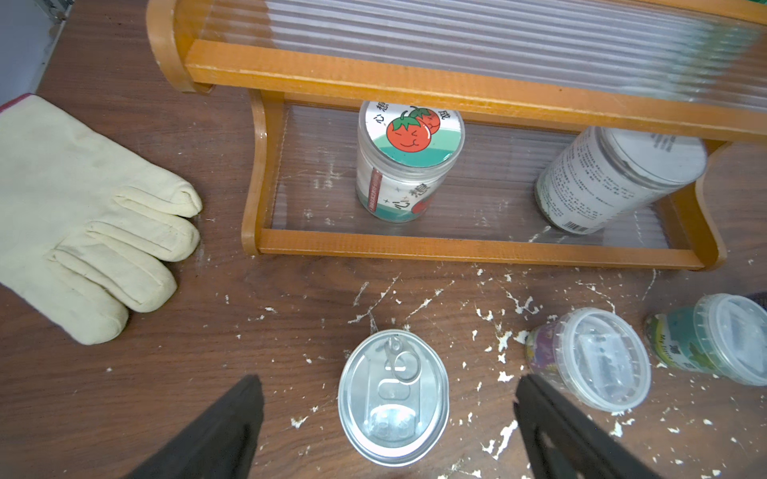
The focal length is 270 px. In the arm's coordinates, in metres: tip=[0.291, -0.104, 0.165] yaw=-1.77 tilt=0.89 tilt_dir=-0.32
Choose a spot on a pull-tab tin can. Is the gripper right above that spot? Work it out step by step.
Pull-tab tin can: pixel (392, 388)
Going straight down, the gripper lands at: (365, 376)
Gap right in the image ≈ 0.019 m
Gap up in the image ≈ -0.007 m
Image right, in the arm's axes = (cos(yaw), sin(yaw)) = (cos(-1.77), sin(-1.77)) = (-0.198, -0.980)
Image up, in the arm's axes = (-sin(yaw), cos(yaw)) = (0.980, -0.198)
Move = gap right × image right + gap up × image up = 0.019 × (-0.198, -0.980) + (-0.007) × (0.980, -0.198) = (-0.011, -0.017) m
Goal = tip + move = (0.291, -0.104) + (-0.011, -0.017) = (0.280, -0.121) m
Distance to move = √((-0.011)² + (-0.017)²) = 0.02025 m
Lined up (within 0.02 m)? 0.02025 ≥ 0.02, so no
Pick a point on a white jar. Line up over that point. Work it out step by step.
White jar: pixel (411, 138)
Going straight down, the gripper lands at: (365, 376)
Gap right in the image ≈ 0.027 m
Gap up in the image ≈ 0.150 m
Image right, in the arm's axes = (cos(yaw), sin(yaw)) = (cos(-1.77), sin(-1.77)) = (-0.198, -0.980)
Image up, in the arm's axes = (-sin(yaw), cos(yaw)) = (0.980, -0.198)
Move = gap right × image right + gap up × image up = 0.027 × (-0.198, -0.980) + 0.150 × (0.980, -0.198) = (0.142, -0.056) m
Goal = tip + move = (0.291, -0.104) + (0.142, -0.056) = (0.433, -0.160) m
Distance to move = √(0.142² + (-0.056)²) = 0.153 m
Lined up already (within 0.02 m)? 0.153 ≥ 0.02, so no
